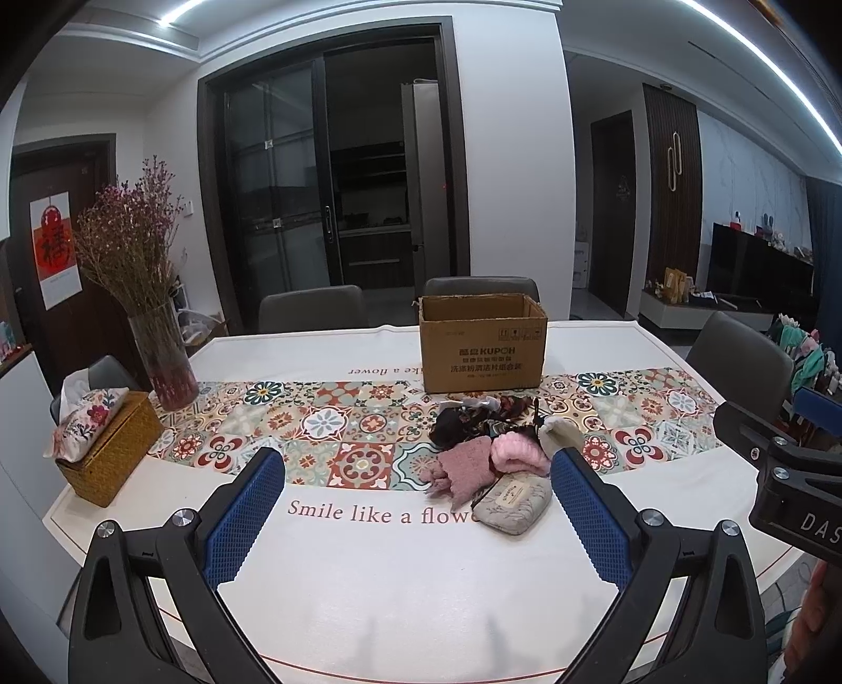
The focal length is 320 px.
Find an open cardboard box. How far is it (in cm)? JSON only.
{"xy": [483, 342], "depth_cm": 55.9}
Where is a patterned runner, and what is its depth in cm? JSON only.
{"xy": [327, 421], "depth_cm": 56.1}
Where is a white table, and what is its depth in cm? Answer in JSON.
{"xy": [369, 579], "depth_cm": 29.8}
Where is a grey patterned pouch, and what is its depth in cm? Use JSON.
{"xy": [512, 503], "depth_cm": 36.1}
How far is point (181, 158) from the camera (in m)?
1.324
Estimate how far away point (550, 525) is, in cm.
34.0
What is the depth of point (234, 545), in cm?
7.1
